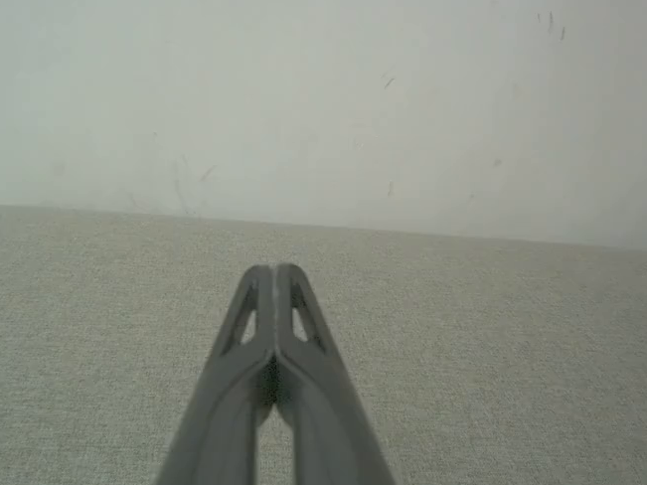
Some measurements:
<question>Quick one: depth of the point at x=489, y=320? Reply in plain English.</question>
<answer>From the viewpoint of this photo, the point at x=489, y=320 is 357 millimetres away.</answer>
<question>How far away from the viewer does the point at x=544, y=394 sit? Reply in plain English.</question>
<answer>In this image, the depth of the point at x=544, y=394 is roughly 299 millimetres.</answer>
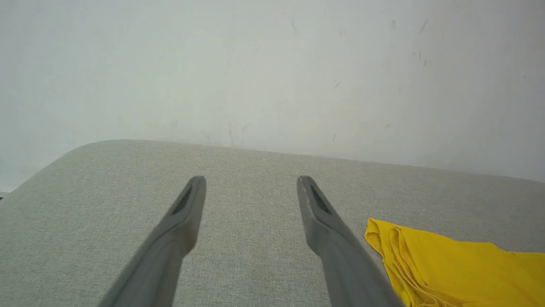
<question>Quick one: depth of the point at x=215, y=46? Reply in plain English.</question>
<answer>From the viewpoint of this photo, the point at x=215, y=46 is 499 millimetres away.</answer>
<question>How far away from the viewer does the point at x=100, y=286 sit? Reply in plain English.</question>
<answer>In this image, the depth of the point at x=100, y=286 is roughly 192 millimetres.</answer>
